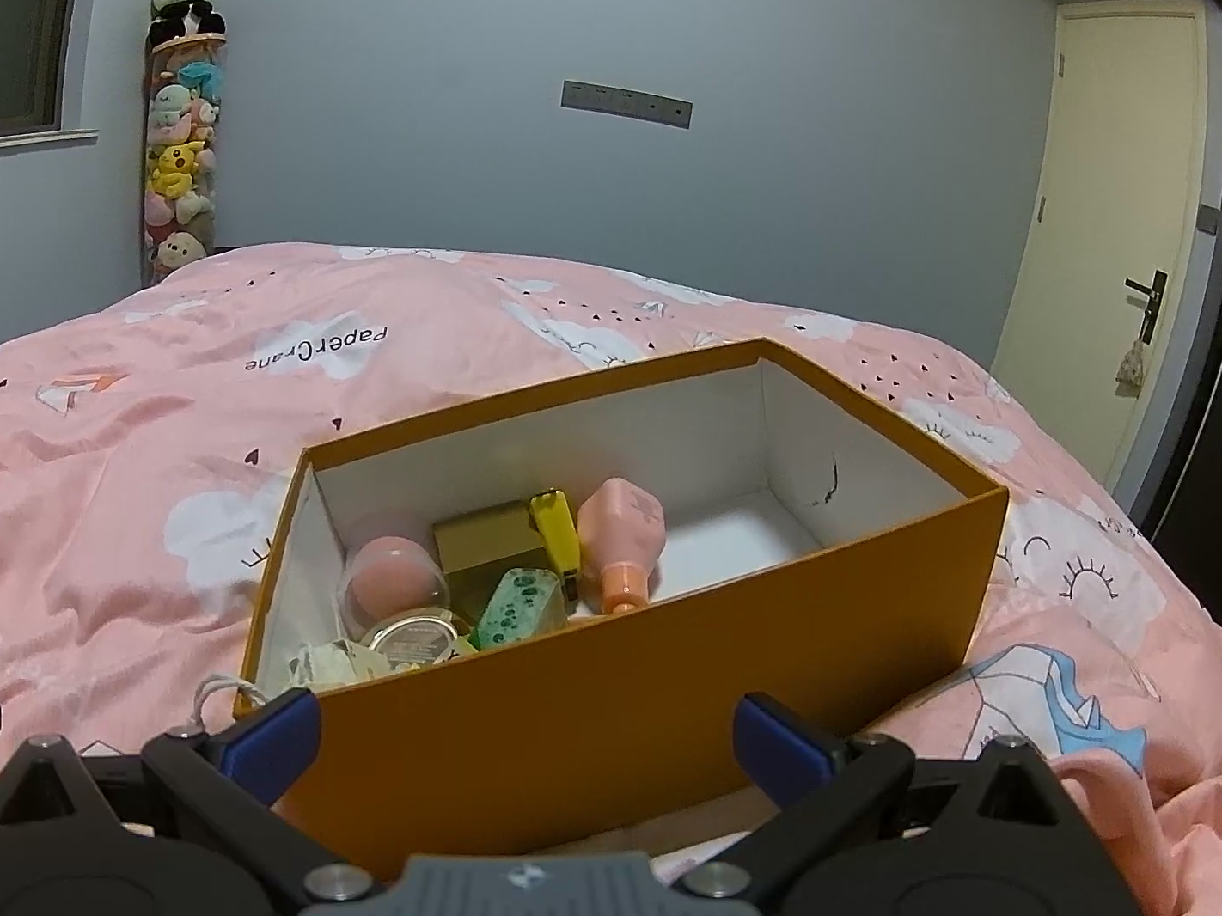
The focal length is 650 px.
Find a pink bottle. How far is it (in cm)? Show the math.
Pixel: (623, 540)
Edges: (580, 547), (664, 543)
Span in pixels = √((664 - 580)² + (547 - 543)²) = 84 px
Actual span ≈ 4.9 cm
Distance = focal length · actual span / span in pixels = 650 · 4.9 / 84 = 37.9 cm
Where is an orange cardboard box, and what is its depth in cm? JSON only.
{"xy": [626, 721], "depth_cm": 21.9}
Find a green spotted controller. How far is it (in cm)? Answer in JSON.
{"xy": [518, 607], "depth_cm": 32.7}
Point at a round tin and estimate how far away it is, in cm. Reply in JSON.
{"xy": [416, 639], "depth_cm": 34.2}
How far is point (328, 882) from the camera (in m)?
0.055
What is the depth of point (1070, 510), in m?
0.404
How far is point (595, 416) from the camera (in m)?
0.394
